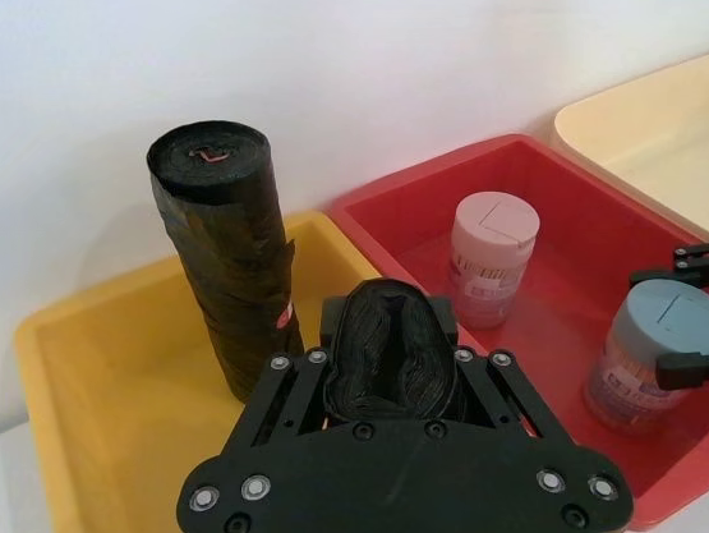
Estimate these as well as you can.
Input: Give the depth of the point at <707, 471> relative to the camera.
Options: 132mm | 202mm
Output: 202mm
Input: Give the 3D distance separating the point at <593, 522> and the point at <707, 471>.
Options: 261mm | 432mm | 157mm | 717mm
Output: 157mm
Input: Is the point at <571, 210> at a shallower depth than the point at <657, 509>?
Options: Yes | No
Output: No
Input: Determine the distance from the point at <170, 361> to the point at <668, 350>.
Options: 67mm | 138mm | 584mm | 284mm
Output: 284mm
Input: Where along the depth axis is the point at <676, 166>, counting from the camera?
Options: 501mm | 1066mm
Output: 501mm
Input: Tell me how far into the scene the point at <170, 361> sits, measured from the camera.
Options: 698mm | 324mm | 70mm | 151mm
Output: 324mm
